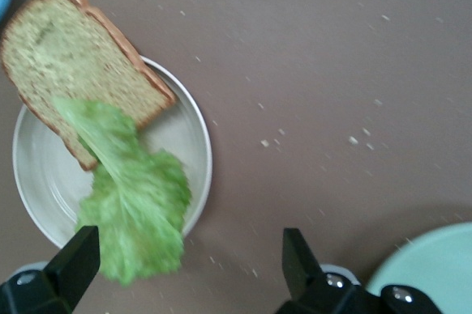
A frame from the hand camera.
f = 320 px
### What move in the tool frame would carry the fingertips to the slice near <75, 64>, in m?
0.109 m left, 0.096 m up and 0.119 m forward

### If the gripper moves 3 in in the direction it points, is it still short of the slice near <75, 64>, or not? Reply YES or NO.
YES

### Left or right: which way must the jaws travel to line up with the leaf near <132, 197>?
Left

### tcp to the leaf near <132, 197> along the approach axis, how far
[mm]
75 mm

